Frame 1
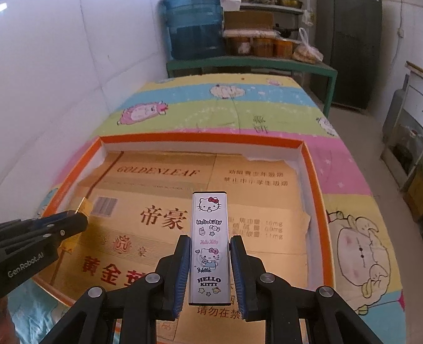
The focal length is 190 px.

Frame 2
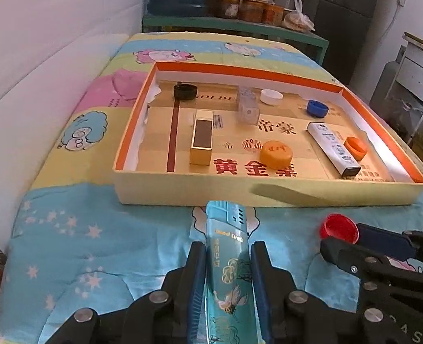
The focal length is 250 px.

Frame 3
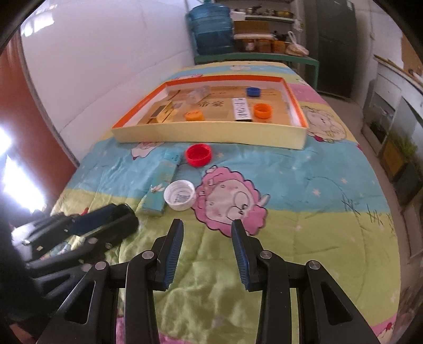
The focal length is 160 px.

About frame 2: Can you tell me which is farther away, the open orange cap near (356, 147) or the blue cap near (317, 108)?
blue cap

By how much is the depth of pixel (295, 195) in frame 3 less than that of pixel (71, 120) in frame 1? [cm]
16.4

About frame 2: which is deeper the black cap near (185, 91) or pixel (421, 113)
pixel (421, 113)

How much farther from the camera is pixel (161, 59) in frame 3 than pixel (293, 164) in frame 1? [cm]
27.1

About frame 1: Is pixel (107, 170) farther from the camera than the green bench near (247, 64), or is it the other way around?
green bench near (247, 64)

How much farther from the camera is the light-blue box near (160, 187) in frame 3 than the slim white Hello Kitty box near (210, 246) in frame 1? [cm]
5.2

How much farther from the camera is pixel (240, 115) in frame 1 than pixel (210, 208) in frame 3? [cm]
19.5

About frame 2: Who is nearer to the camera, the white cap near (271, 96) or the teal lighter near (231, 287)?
teal lighter

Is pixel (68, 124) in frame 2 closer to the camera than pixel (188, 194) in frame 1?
No

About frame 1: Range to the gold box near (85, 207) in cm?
18.6

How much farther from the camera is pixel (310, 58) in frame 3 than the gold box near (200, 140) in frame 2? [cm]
46.1

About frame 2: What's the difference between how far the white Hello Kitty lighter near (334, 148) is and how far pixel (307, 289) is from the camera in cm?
10.3

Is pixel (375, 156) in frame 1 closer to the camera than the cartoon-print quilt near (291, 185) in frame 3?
No

